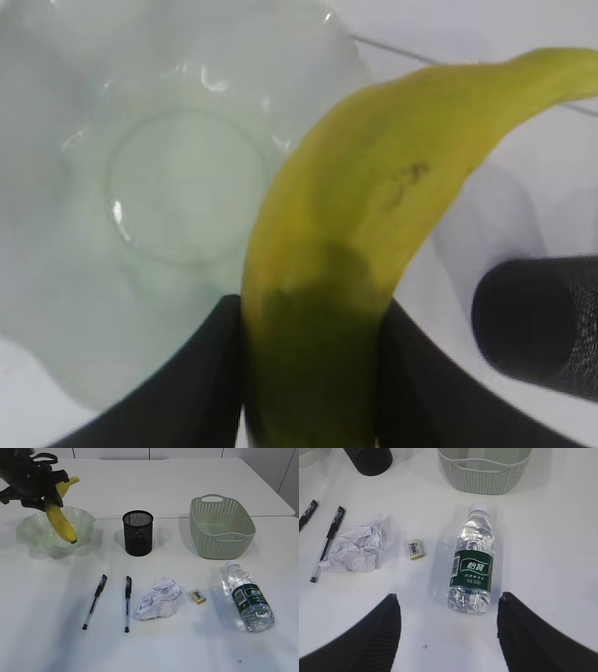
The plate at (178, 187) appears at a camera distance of 266 mm.
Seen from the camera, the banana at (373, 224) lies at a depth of 87 mm.
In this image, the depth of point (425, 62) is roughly 334 mm.
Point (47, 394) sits 234 mm from the camera.
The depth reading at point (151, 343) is 251 mm.
